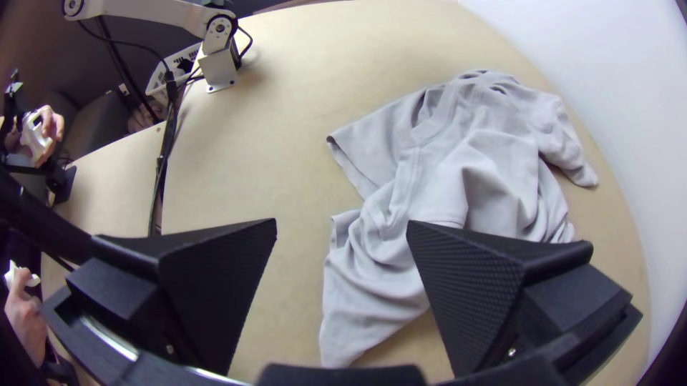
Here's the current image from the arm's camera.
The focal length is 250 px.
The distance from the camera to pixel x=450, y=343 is 6.4 cm.
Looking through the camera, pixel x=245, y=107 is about 33.5 cm away.
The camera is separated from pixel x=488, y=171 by 20.6 cm.
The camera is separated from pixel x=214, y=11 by 27.2 cm.
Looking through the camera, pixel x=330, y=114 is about 32.1 cm away.
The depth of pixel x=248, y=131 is 30.9 cm.
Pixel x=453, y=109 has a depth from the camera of 30.0 cm.
